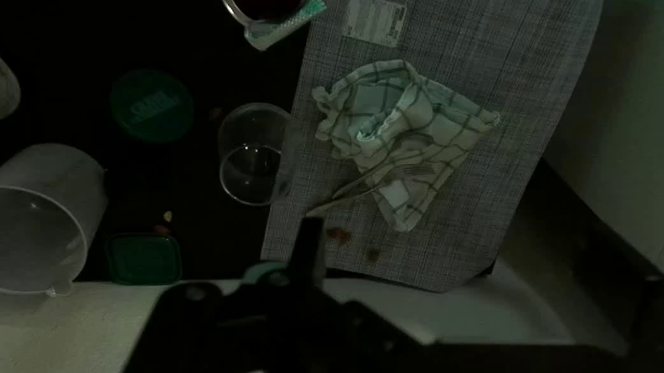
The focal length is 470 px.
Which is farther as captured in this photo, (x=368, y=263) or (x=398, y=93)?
(x=368, y=263)

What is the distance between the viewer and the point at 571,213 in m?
0.717

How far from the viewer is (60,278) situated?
0.508 m

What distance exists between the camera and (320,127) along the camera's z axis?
544 mm

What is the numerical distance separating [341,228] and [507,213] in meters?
0.234

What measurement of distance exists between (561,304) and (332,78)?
479 mm

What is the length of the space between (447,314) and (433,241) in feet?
0.353

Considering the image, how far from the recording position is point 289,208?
0.617 meters

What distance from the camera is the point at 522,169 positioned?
0.609m

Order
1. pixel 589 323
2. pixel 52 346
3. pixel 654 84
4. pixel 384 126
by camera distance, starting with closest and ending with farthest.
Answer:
pixel 384 126 → pixel 654 84 → pixel 52 346 → pixel 589 323

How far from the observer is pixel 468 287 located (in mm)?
700

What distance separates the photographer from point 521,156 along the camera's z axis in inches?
23.54

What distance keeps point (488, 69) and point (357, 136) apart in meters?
0.181

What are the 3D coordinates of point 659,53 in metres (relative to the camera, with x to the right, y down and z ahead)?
(0.379, -0.154, 0.522)

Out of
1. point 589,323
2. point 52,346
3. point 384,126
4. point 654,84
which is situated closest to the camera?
point 384,126

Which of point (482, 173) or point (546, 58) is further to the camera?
point (482, 173)

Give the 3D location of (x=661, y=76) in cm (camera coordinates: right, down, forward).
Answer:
(38.0, -12.8, 52.0)

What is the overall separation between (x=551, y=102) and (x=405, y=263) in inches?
11.62

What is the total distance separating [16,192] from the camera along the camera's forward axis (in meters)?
0.523

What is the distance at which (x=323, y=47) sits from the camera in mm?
508

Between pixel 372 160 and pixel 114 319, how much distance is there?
38.4 centimetres

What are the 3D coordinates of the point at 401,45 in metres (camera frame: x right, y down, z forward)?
(0.077, -0.156, 0.512)

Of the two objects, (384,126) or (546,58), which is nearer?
(384,126)
